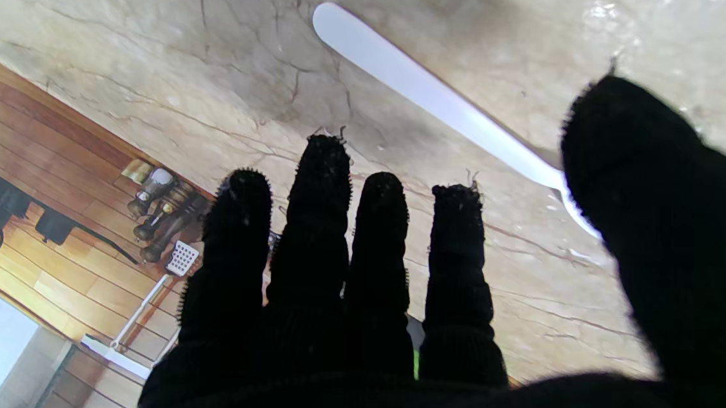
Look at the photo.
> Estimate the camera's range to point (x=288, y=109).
20.6 cm or so.
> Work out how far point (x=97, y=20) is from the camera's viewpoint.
Estimated at 21.0 cm.
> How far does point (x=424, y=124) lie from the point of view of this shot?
Looks like 17.1 cm.
